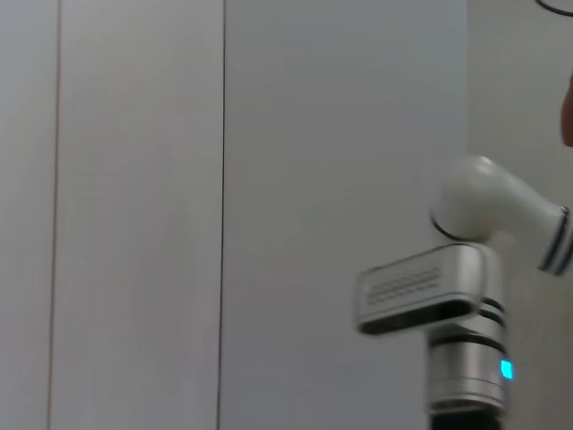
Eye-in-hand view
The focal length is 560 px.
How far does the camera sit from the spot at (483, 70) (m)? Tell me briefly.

Somewhere near 1.69 meters.

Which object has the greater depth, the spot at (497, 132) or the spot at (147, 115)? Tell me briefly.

The spot at (497, 132) is further away.

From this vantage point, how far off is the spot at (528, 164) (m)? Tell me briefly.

It's roughly 1.63 meters from the lens.

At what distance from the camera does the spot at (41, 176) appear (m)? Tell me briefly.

Approximately 0.53 meters.

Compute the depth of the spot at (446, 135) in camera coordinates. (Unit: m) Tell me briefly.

Approximately 0.85 meters.

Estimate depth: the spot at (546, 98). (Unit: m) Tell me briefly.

I'd estimate 1.64 meters.

